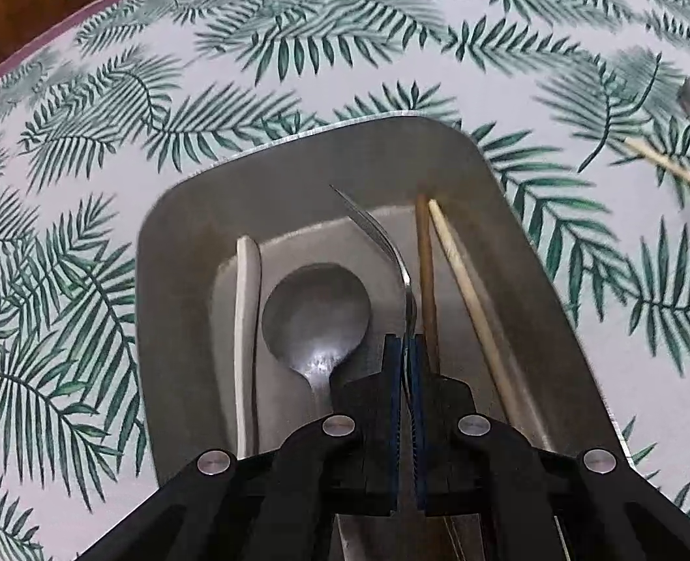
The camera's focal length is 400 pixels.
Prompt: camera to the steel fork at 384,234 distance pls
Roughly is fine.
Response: 7 in

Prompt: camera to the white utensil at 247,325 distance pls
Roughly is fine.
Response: 6 in

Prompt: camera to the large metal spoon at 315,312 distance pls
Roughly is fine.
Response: 6 in

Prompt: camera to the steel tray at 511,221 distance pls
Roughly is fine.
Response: 5 in

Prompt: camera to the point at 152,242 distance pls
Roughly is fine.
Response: 5 in

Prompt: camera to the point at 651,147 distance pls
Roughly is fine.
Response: 7 in

